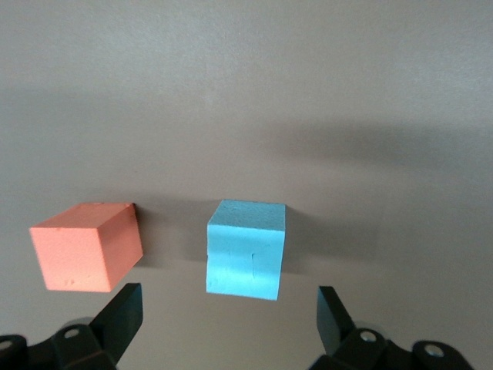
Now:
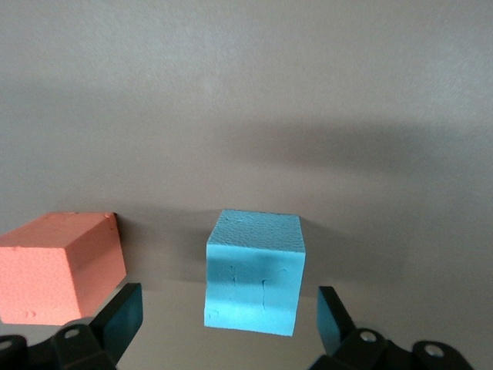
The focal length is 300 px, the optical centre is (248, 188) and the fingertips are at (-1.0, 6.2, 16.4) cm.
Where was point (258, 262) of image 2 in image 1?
[248, 239]
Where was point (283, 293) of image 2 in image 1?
[269, 264]
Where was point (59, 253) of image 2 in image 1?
[93, 232]
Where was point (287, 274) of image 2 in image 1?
[271, 249]
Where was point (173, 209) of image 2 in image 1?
[181, 199]
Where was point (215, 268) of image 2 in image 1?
[214, 244]
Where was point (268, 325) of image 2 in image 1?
[257, 291]
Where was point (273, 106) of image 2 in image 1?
[262, 114]
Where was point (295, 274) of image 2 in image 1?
[277, 248]
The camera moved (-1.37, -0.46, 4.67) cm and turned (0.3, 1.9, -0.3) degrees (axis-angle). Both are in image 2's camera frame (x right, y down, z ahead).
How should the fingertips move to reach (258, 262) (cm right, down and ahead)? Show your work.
In image 1: (248, 239)
Lens distortion: small
Without the rotation = (248, 239) rotated by (-0.3, -1.9, 0.3) degrees = (238, 241)
Shift in y = 241 − 262 = -21 px
Pixels from centre = 241 − 188 = 53 px
Depth = (focal length × move down − pixels from centre × move ahead) ÷ shift = (300 × (-0.46) − 53 × 4.67) ÷ (-21) = (-138 − 247.51) ÷ (-21) = -385.51 ÷ (-21) = 18.4 cm
Right of the camera = (x − centre x) × depth ÷ focal length = (258 − 248) × 18.4 ÷ 300 = 0.6 cm
Down from the camera = (y − centre y) × depth ÷ focal length = (262 − 188) × 18.4 ÷ 300 = 4.5 cm
Offset = (right, down, depth) − fingertips = (0.6, 4.5, 18.4) − (-1.0, 6.2, 16.4) = (1.6, -1.7, 2.0) cm
If I closed now, would that point be between the fingertips? no
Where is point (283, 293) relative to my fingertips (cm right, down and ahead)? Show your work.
In image 1: (269, 264)
Lens distortion: small
Without the rotation = (269, 264) rotated by (-0.3, -1.9, 0.3) degrees = (259, 266)
Shift in y = 266 − 293 = -27 px
Pixels from centre = 266 − 188 = 78 px
Depth = (focal length × move down − pixels from centre × move ahead) ÷ shift = (300 × (-0.46) − 78 × 4.67) ÷ (-27) = (-138 − 364.26) ÷ (-27) = -502.26 ÷ (-27) = 18.6 cm
Right of the camera = (x − centre x) × depth ÷ focal length = (283 − 248) × 18.6 ÷ 300 = 2.2 cm
Down from the camera = (y − centre y) × depth ÷ focal length = (293 − 188) × 18.6 ÷ 300 = 6.5 cm
Offset = (right, down, depth) − fingertips = (2.2, 6.5, 18.6) − (-1.0, 6.2, 16.4) = (3.2, 0.3, 2.2) cm
If I closed now, would that point be between the fingertips? no
